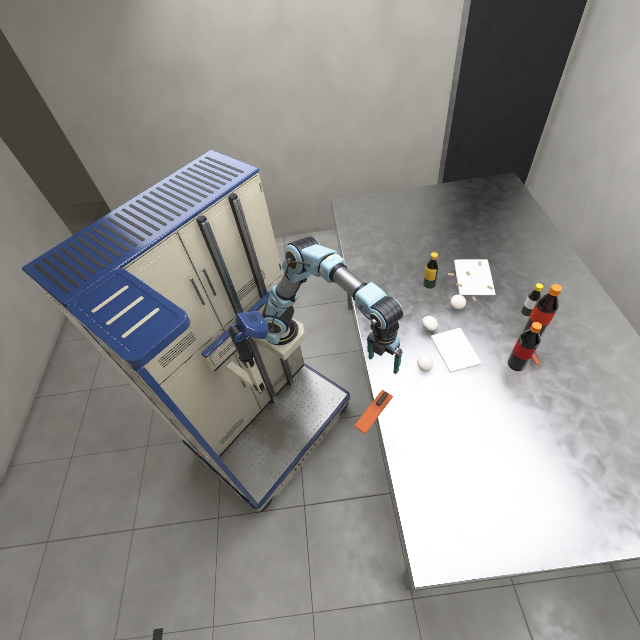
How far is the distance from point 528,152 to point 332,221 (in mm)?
1583

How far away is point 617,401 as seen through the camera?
1375 mm

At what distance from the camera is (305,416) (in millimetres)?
2200

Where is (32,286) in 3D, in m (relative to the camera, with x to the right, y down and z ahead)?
(-1.998, -0.233, 2.779)

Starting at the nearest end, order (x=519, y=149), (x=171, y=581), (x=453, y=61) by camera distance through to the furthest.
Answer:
(x=171, y=581)
(x=453, y=61)
(x=519, y=149)

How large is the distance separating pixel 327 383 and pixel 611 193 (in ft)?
6.76

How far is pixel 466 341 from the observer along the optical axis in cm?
157.2

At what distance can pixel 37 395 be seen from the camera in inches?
104.55

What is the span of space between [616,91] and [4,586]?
4168 mm

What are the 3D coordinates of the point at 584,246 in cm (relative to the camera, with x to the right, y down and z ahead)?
(180.3, -50.1, 272.5)

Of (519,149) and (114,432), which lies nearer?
(114,432)

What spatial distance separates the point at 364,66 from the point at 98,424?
2762 millimetres

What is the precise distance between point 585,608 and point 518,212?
71.24 inches

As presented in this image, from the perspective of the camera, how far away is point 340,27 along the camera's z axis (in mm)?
2305

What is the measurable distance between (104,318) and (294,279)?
0.56 meters

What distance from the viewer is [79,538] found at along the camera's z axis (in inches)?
81.64

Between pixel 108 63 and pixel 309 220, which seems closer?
pixel 108 63

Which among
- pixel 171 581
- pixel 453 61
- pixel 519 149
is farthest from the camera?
pixel 519 149

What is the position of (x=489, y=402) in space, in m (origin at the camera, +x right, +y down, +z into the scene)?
(0.601, 0.293, 1.419)

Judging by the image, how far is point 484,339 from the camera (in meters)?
1.58

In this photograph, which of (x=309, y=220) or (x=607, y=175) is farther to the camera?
(x=309, y=220)

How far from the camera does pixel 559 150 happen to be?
2839 millimetres

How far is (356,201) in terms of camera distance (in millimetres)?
2227
